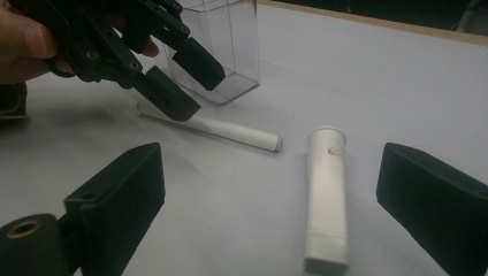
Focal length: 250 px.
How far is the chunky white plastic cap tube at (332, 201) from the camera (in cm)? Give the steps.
Actual size ≈ 1.9 cm
Edges: (309, 201), (345, 201)
Apparent size = 345 - 309 = 36 px
Depth = focal length * actual size / apparent size = 250 * 1.9 / 36 = 13.2 cm
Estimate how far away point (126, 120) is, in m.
0.239
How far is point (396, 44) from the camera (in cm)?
32.5
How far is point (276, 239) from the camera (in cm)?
13.9
